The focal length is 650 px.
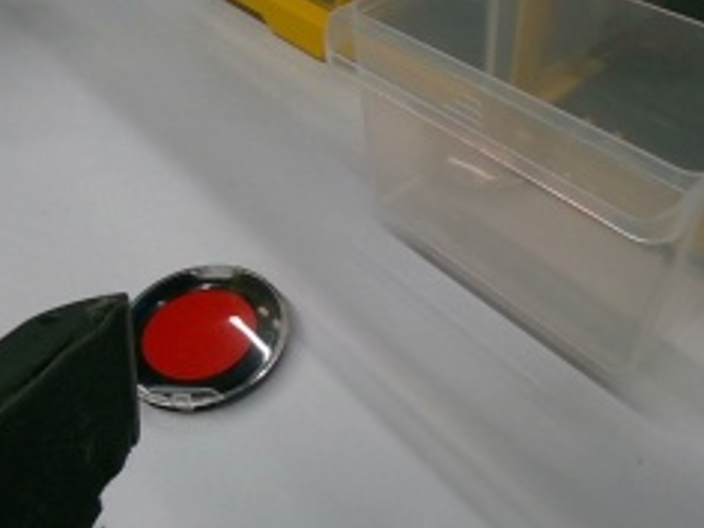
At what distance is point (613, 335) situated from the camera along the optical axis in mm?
184

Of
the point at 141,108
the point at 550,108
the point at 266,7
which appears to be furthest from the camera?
the point at 266,7

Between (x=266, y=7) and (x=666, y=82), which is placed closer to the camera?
(x=666, y=82)

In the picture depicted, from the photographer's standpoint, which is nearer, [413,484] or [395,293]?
[413,484]

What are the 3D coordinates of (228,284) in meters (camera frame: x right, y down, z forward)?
(-0.046, 0.008, 0.248)

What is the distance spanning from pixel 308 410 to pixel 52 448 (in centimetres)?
15.1

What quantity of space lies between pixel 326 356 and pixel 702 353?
0.13 meters

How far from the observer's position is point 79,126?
34.6 centimetres

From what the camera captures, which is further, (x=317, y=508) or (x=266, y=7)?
(x=266, y=7)

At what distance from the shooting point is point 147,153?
1.065 ft

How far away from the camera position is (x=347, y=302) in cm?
24.7

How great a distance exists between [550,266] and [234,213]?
15.2 centimetres

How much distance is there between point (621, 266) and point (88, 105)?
301 mm

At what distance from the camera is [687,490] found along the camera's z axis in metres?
0.18

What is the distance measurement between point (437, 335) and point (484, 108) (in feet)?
0.32

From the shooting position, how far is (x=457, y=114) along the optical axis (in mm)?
164

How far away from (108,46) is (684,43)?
1.105ft

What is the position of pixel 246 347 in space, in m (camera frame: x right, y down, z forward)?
(-0.036, 0.029, 0.228)

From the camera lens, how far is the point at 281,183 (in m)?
0.30

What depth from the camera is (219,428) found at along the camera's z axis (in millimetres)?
215

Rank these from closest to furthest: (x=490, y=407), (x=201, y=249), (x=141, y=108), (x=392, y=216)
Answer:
1. (x=490, y=407)
2. (x=392, y=216)
3. (x=201, y=249)
4. (x=141, y=108)

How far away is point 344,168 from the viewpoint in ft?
0.99

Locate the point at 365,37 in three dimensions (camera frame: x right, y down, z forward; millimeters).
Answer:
(4, -65, 187)
